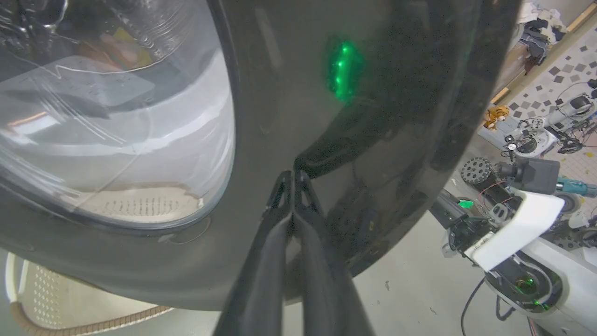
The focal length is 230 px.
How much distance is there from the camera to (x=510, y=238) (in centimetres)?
22.8
